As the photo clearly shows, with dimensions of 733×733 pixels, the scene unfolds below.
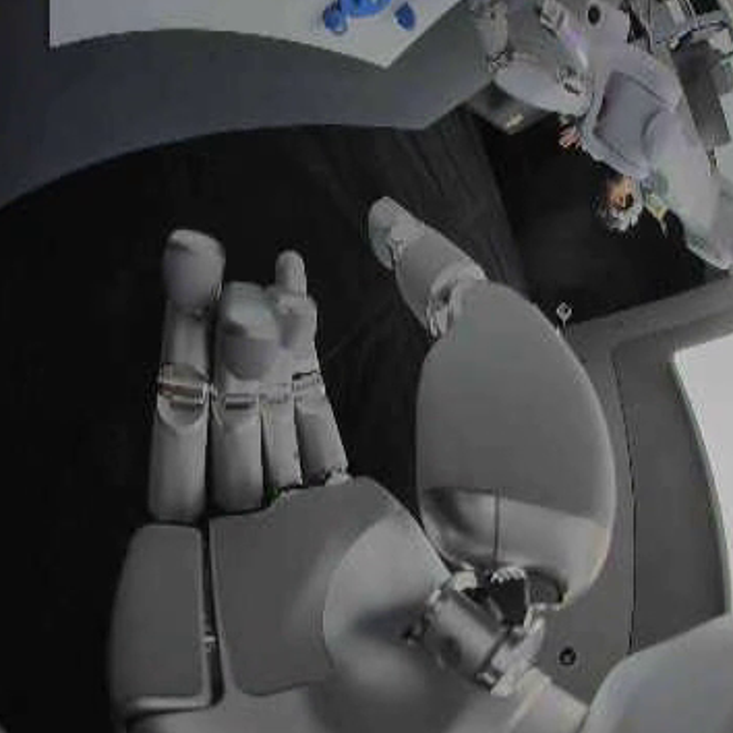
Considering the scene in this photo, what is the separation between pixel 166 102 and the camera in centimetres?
16.5

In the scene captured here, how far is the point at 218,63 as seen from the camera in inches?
6.45

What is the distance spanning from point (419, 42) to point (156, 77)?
0.35m

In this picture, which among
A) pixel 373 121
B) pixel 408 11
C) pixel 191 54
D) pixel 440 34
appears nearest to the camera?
pixel 191 54

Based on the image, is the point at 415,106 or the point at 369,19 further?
the point at 415,106

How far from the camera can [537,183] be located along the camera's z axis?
8.073 feet

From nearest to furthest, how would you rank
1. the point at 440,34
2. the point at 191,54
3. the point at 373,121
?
the point at 191,54
the point at 440,34
the point at 373,121

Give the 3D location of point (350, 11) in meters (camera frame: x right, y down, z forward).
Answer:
(-0.010, -0.249, 0.162)

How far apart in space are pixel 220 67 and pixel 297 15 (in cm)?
8.1

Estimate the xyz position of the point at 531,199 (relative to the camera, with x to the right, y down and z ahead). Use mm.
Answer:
(1869, -1425, 2571)

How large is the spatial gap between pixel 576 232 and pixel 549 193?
0.49 metres

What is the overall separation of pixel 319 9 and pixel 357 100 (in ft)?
0.80

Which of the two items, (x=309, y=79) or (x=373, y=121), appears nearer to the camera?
(x=309, y=79)

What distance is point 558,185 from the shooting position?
2373 mm

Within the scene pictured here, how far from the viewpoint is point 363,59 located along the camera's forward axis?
26.7 cm

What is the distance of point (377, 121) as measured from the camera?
0.51 m

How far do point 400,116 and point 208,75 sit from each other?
0.52m

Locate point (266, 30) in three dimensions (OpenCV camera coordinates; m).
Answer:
(-0.085, -0.230, 0.156)

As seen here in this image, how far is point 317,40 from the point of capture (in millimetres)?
200

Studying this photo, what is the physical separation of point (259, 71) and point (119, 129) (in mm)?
150

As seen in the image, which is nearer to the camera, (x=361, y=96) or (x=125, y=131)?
(x=125, y=131)

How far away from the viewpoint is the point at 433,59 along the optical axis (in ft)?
1.14

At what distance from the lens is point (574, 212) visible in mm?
2422
